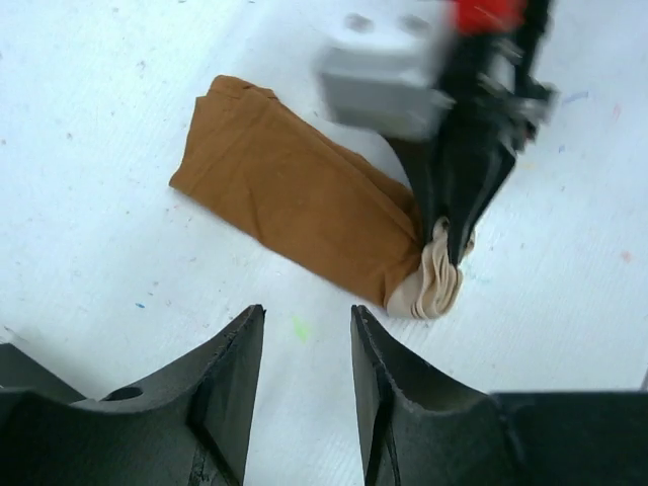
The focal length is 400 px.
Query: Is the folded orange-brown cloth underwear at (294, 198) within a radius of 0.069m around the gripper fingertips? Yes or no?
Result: no
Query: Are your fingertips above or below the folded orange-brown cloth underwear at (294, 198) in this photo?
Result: below
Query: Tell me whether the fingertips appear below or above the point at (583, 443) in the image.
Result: above
